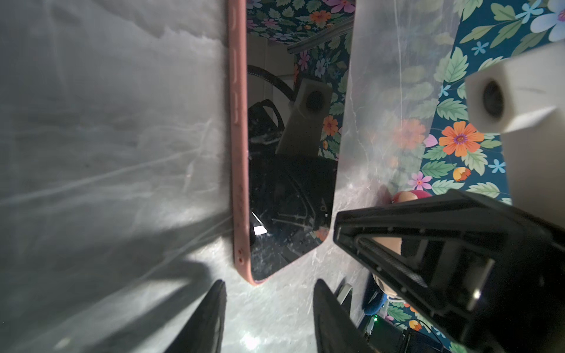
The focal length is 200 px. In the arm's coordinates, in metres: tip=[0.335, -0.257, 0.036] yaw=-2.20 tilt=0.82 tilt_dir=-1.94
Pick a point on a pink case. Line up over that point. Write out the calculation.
Pink case: pixel (237, 153)
Going straight down, the gripper lands at: (251, 277)
Gap right in the image: about -0.003 m
Gap up in the image: about 0.061 m
Image right, in the arm's axes = (cos(yaw), sin(yaw)) = (cos(-2.20), sin(-2.20)) = (-0.589, -0.808)
Image up, in the arm's axes = (-sin(yaw), cos(yaw)) = (0.808, -0.589)
Move = gap right * image right + gap up * image up = -0.003 * (-0.589, -0.808) + 0.061 * (0.808, -0.589) = (0.051, -0.034) m
Target = tip + move = (0.335, -0.257) + (0.051, -0.034) = (0.386, -0.291) m
Distance to move = sqrt(0.051^2 + (-0.034)^2) = 0.061 m
Lined up already (within 0.02 m)? 0.061 >= 0.02, so no
